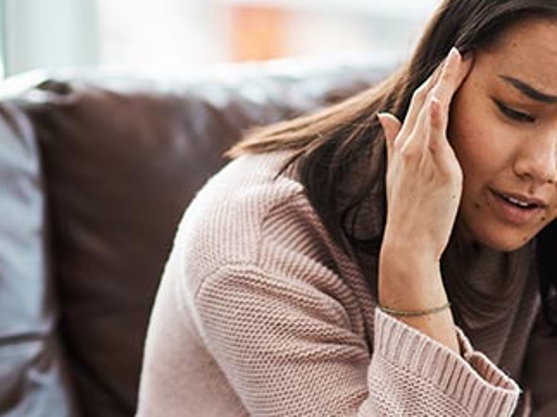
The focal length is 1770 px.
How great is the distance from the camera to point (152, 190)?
2264 millimetres

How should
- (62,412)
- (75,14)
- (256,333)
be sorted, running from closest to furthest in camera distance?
1. (256,333)
2. (62,412)
3. (75,14)

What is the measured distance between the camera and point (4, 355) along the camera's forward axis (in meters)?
2.14

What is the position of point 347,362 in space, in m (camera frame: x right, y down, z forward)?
(0.07, 0.15, 1.71)

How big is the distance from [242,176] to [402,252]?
8.4 inches

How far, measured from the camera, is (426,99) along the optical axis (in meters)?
1.69

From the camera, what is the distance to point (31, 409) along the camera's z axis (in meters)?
2.15

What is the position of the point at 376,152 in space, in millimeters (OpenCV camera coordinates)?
(98, -56, 1763)

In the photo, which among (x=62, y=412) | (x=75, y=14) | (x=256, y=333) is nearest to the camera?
(x=256, y=333)

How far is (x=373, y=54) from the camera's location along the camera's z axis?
2686 millimetres

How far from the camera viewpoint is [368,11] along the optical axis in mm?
4019

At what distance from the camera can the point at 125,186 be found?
225 centimetres

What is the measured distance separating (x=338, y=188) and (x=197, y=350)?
8.5 inches

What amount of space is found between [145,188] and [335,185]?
54cm

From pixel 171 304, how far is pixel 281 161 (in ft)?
0.61

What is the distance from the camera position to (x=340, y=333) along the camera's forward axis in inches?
67.4

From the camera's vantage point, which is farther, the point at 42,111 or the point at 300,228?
the point at 42,111

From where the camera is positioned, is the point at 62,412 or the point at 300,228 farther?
the point at 62,412

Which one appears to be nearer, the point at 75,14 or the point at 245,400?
the point at 245,400

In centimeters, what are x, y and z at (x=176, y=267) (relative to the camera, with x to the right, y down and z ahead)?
(-10, 6, 179)

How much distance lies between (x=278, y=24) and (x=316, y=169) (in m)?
2.57

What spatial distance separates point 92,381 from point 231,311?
62cm

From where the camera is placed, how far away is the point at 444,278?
182cm
